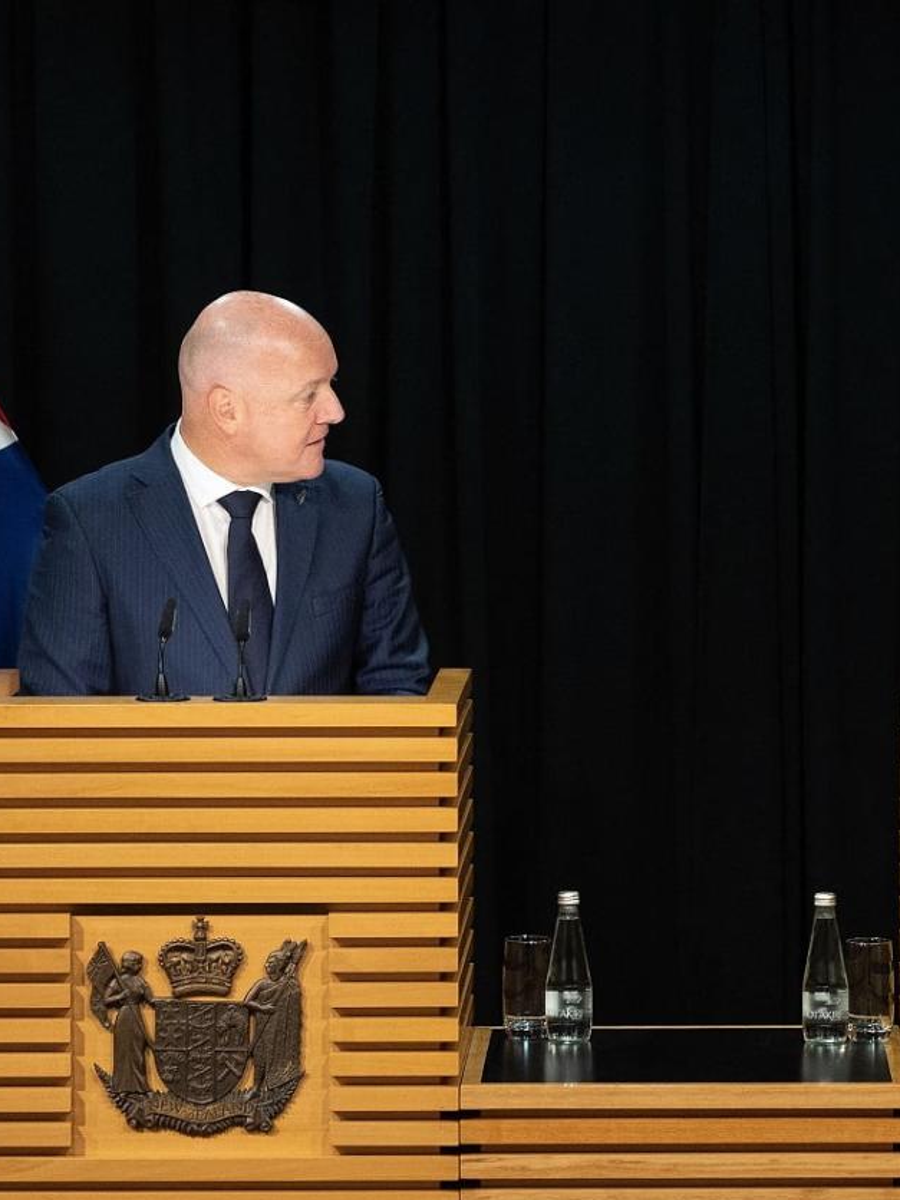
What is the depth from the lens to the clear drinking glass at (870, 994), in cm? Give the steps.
Edges: (868, 937), (874, 1039)
True size across the view ≈ 15.5 cm
Size in pixels = √((874 - 868)² + (1039 - 937)²) = 102 px
Focal length ≈ 5310 px
Depth = focal length × true size / size in pixels = 5310 × 15.5 / 102 = 806.9 cm
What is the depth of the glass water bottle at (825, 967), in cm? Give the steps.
Edges: (826, 892), (826, 1042)
True size across the view ≈ 22.8 cm
Size in pixels = 1042 - 892 = 150 px
Depth = focal length × true size / size in pixels = 5310 × 22.8 / 150 = 807.1 cm
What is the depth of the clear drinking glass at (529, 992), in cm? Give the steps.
Edges: (528, 934), (521, 1037)
True size across the view ≈ 15.6 cm
Size in pixels = √((528 - 521)² + (1037 - 934)²) = 103 px
Depth = focal length × true size / size in pixels = 5310 × 15.6 / 103 = 804.2 cm
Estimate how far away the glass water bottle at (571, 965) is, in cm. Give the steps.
Edges: (568, 890), (568, 1040)
True size across the view ≈ 22.6 cm
Size in pixels = 1040 - 890 = 150 px
Depth = focal length × true size / size in pixels = 5310 × 22.6 / 150 = 800.0 cm
